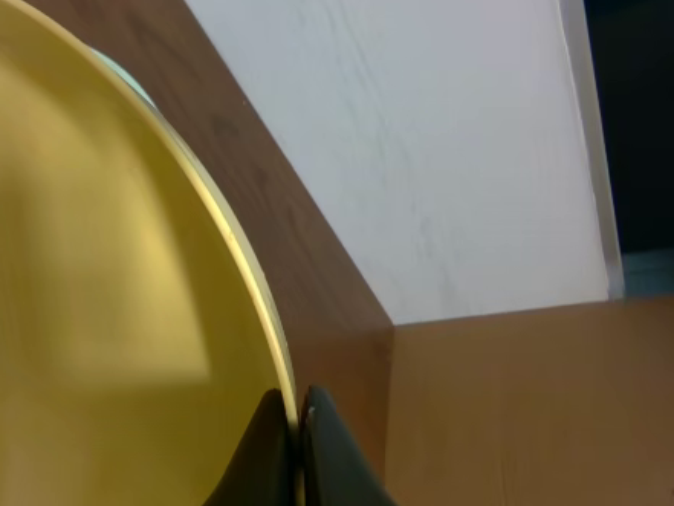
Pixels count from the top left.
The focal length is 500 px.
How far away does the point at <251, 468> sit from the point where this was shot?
6.4 centimeters.

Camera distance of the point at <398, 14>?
52.7 centimeters.

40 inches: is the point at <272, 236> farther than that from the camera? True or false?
False.

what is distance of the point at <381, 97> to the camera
60.3 centimeters.

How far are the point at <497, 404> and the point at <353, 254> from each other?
31.1 centimeters.

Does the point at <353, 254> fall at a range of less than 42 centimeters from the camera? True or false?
False.

